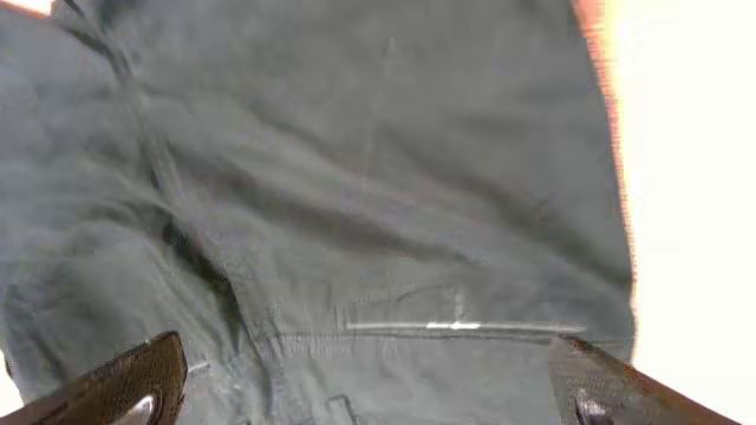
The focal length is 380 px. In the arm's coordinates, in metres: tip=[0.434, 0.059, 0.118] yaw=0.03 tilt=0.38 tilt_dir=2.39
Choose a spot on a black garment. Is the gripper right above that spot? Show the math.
Black garment: at (308, 172)
Spot straight below the gripper: (437, 240)
Offset right in the picture ≈ -0.077 m
Offset up in the picture ≈ 0.035 m
Picture right, in the arm's axes = (cos(yaw), sin(yaw)) = (cos(0.03), sin(0.03)) = (1.000, 0.030)
Picture up, in the arm's axes = (-sin(yaw), cos(yaw)) = (-0.030, 1.000)
Move = offset right × picture right + offset up × picture up = -0.077 × (1.000, 0.030) + 0.035 × (-0.030, 1.000) = (-0.078, 0.033) m
Target = tip + move = (0.434, 0.059) + (-0.078, 0.033) = (0.356, 0.092) m
Distance to move = √((-0.078)² + 0.033²) = 0.085 m
Lined up (within 0.02 m)? 0.085 ≥ 0.02, so no
